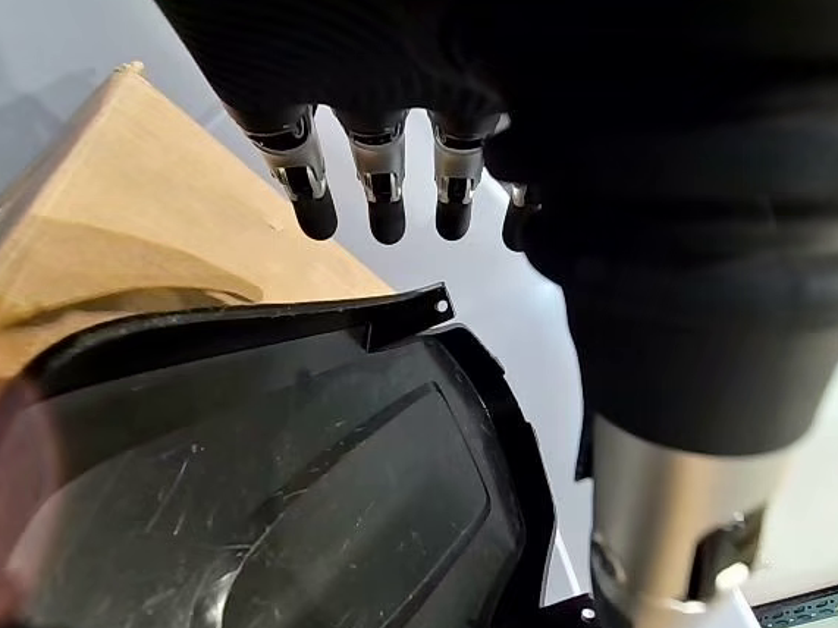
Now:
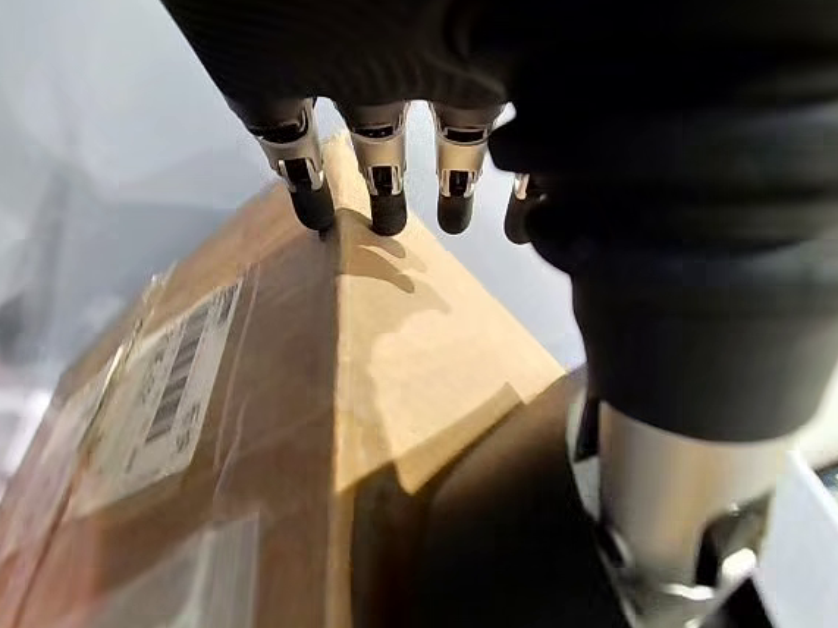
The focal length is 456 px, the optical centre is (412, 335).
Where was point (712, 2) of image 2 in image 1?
on the gripper
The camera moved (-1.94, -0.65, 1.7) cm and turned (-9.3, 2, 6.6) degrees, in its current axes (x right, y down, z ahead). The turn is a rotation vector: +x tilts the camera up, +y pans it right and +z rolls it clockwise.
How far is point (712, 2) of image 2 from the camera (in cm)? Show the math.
Match in image 1: it moves with the camera, so can't triangulate
Depth by eye ≈ 4.1 cm
